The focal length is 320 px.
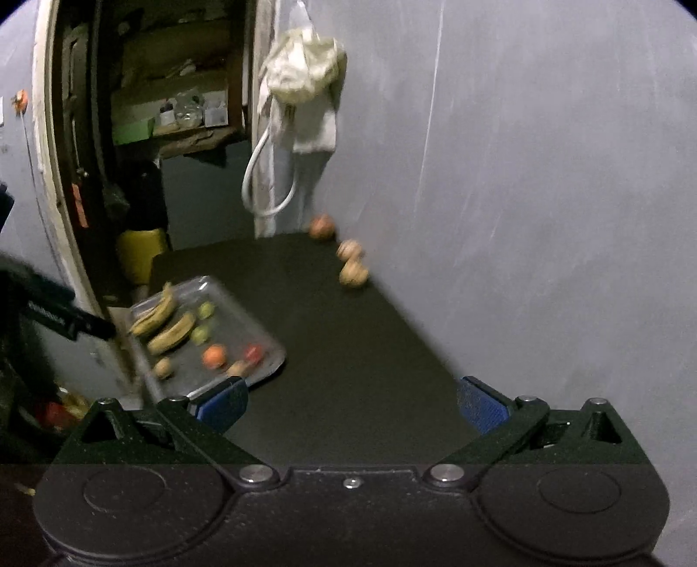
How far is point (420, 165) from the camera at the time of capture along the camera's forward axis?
0.481 meters

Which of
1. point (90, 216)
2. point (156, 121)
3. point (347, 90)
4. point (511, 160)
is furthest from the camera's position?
point (156, 121)

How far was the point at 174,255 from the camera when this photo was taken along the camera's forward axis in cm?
70.9

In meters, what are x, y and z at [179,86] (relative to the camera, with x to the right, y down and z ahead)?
(-1.118, -1.390, 1.548)

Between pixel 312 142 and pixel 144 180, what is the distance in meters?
1.329

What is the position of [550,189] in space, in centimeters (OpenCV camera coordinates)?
(21.3, -12.2, 29.1)

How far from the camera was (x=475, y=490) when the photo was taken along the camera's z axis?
49mm

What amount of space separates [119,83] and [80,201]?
85.5 centimetres

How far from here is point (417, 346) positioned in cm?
54.2

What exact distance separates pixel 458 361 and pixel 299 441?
10.81 inches

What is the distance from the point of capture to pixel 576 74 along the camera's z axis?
20.8cm

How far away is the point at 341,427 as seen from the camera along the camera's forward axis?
40.7cm

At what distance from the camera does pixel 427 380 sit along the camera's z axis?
1.585ft

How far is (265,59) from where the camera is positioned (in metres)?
0.752

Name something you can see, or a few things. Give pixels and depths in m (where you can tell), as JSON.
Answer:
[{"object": "yellow container", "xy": [142, 253], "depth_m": 1.639}, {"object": "tray", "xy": [270, 345], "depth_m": 0.496}, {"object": "grey wall", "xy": [545, 175], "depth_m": 0.291}, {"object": "white cable", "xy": [247, 183]}, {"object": "cloth bag", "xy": [305, 70], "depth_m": 0.592}]

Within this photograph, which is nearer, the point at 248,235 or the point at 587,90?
the point at 587,90

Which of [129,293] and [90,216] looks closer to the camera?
[90,216]

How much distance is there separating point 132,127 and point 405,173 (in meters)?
1.910
